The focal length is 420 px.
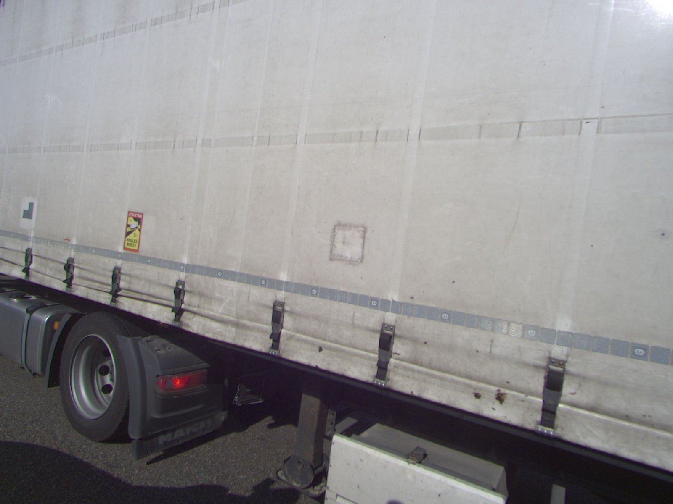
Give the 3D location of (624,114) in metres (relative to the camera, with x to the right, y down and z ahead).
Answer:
(0.91, -0.42, 1.34)

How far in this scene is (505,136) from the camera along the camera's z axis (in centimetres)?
166

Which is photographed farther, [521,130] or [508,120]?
[521,130]

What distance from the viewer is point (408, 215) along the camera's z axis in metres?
1.85

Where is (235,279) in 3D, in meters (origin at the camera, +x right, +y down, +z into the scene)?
(-0.54, 0.14, 2.21)

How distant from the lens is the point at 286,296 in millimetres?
2212

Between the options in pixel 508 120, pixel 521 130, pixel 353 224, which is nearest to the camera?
pixel 508 120

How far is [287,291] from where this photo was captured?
6.78ft

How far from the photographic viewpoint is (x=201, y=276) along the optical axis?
2.42m

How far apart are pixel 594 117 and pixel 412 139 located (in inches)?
26.7

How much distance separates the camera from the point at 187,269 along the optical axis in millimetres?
2803

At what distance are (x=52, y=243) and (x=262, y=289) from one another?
2.26 metres

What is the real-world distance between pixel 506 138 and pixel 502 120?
0.07 m

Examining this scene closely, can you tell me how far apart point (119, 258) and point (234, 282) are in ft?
3.64

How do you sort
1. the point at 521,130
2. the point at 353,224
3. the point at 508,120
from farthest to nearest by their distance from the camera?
the point at 353,224 > the point at 521,130 > the point at 508,120

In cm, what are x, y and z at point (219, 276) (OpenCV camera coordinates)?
(-66, 13, 232)

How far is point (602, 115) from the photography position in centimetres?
136

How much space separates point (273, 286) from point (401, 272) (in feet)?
2.21

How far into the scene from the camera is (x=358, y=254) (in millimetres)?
1946

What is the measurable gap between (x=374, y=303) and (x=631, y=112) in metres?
1.23

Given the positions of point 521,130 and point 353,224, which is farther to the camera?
point 353,224

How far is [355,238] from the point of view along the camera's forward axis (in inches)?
77.6
